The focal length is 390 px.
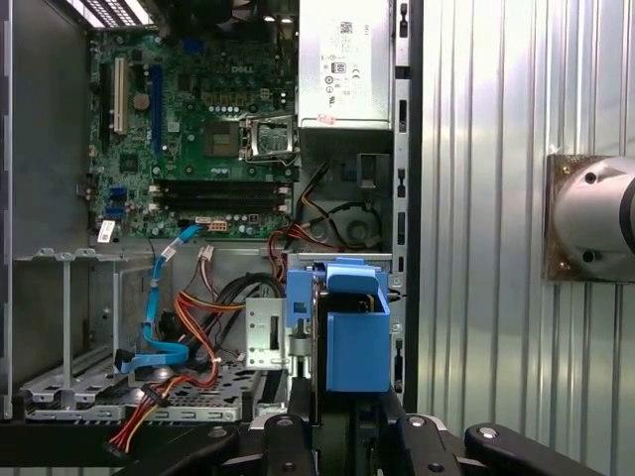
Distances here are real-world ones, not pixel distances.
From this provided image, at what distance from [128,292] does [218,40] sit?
0.281 m

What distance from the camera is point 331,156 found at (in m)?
0.437

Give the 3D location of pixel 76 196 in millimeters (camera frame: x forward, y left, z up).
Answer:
(444, 274, 53)

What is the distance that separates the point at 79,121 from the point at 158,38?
0.440ft

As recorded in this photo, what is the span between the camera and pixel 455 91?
48.7 centimetres

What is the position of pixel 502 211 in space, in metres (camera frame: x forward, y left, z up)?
(0.490, -0.232, 0.040)

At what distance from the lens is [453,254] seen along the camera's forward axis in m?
0.490

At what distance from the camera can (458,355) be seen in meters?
0.493

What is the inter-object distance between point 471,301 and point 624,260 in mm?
165

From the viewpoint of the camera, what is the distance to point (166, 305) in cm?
45.5

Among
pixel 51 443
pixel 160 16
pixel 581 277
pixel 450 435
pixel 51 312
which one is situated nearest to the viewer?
pixel 450 435

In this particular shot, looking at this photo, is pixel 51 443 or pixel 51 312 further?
pixel 51 312

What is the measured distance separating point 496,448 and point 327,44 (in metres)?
0.319

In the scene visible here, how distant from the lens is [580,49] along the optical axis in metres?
0.489

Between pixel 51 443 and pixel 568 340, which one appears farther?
pixel 568 340

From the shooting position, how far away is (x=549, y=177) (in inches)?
19.05

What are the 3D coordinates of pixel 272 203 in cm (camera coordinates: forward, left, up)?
(46.3, 5.3, 4.7)

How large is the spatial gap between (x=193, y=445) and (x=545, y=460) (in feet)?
0.282

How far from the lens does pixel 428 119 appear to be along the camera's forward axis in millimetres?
486

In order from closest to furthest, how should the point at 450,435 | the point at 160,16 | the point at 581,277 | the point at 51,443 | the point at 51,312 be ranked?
1. the point at 450,435
2. the point at 51,443
3. the point at 51,312
4. the point at 160,16
5. the point at 581,277

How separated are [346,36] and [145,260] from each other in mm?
288

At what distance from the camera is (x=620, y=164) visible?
0.433 m

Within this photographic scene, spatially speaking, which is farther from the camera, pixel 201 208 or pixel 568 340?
pixel 568 340
